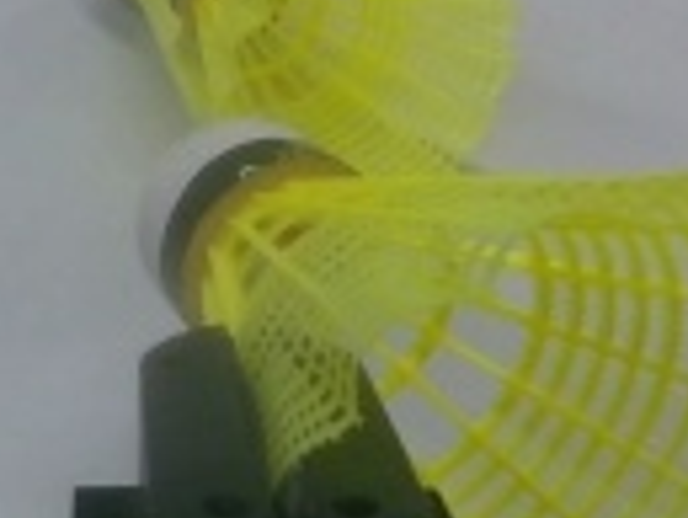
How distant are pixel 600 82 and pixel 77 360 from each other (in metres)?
0.134

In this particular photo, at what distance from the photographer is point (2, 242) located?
0.239 m

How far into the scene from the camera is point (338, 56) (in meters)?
0.247

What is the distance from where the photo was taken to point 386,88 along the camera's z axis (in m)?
0.250

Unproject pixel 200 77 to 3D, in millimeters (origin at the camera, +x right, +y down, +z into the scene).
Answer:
(-30, -37, 239)

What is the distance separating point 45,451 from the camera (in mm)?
204

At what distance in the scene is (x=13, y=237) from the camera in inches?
9.45

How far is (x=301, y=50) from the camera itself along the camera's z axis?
253 mm

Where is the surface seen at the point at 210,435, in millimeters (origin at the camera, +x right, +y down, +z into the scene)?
(-11, 14, 90)

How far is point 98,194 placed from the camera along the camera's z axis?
0.250m

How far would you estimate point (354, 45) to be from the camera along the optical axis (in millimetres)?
253

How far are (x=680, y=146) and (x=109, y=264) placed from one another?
123mm

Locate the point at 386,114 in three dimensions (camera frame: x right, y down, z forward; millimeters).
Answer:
(8, -30, 250)

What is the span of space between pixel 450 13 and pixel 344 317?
0.150 meters

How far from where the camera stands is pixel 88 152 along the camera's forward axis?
0.258 meters
